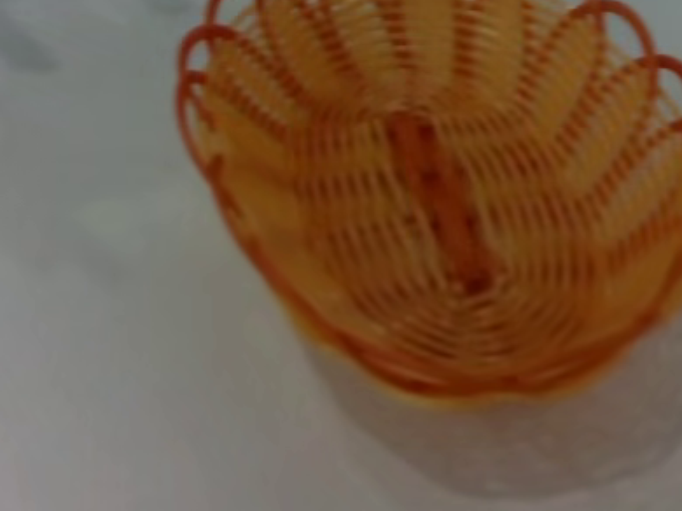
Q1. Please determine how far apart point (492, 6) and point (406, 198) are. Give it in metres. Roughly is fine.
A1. roughly 0.08 metres

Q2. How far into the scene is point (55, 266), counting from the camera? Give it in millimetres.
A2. About 338 millimetres.

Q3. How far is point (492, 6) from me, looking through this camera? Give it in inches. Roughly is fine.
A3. I'd estimate 14 inches.

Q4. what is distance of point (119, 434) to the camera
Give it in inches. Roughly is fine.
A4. Point (119, 434) sits about 12 inches away.

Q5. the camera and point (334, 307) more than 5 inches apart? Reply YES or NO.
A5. YES

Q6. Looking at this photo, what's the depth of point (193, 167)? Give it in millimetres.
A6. It's 368 millimetres away.

